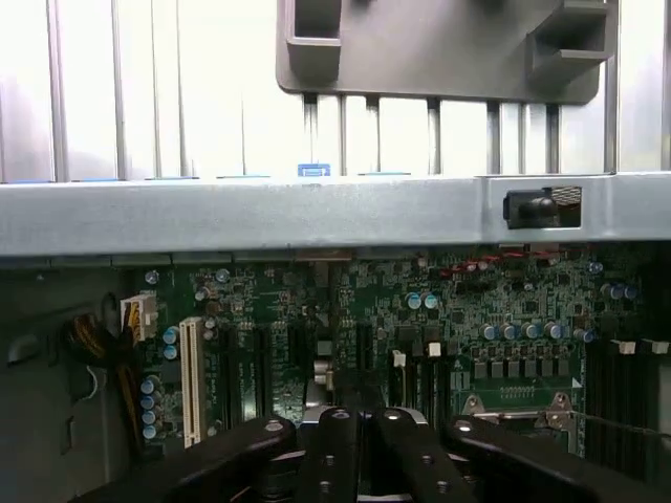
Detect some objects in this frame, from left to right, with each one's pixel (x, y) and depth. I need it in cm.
1. green circuit board: [439, 331]; 24.5 cm
2. gray plastic tray: [518, 50]; 26.1 cm

